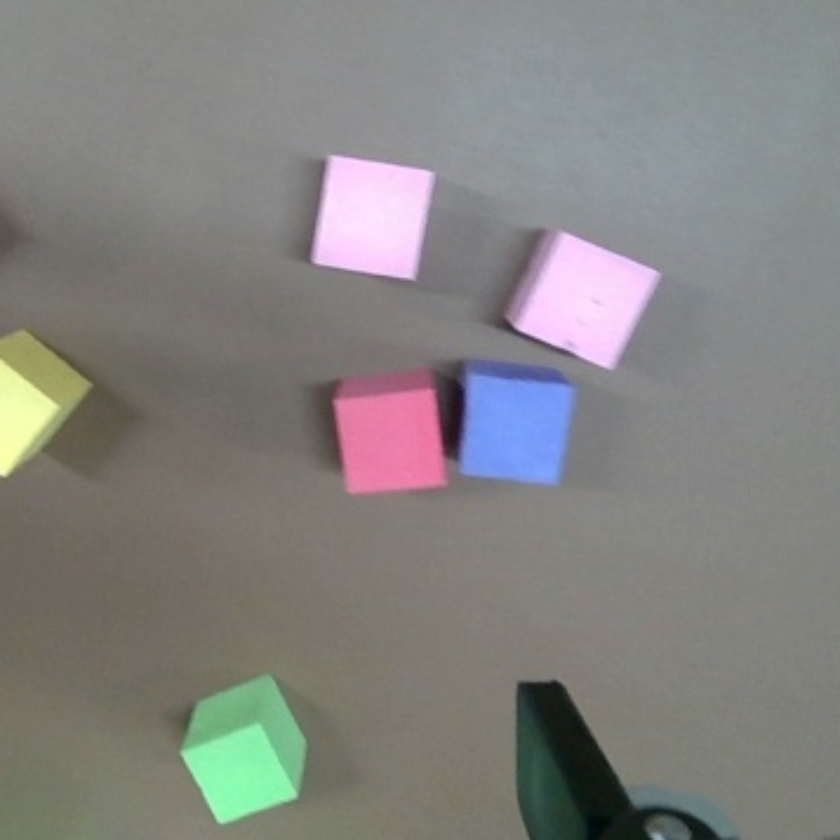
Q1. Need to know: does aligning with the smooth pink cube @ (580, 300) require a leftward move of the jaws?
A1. nope

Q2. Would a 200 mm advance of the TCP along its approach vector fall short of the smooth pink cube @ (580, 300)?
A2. yep

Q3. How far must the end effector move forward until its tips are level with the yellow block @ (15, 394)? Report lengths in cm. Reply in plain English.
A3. The remaining forward travel before the fingers are even with the yellow block @ (15, 394) is 40.2 cm.

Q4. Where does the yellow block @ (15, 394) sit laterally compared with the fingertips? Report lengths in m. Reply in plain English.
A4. Laterally, the yellow block @ (15, 394) lies away from the gripper tips by 0.168 m left.

